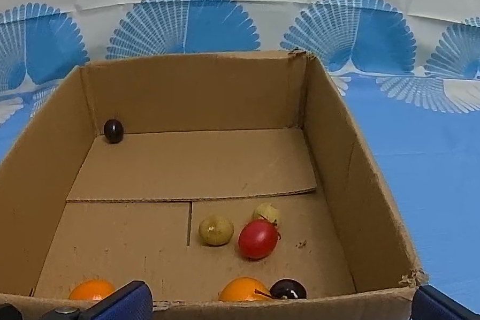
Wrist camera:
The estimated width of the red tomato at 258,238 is 3.0 centimetres.
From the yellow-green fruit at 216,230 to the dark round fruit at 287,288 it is 9.2 centimetres.
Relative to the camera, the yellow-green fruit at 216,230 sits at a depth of 34.2 centimetres.
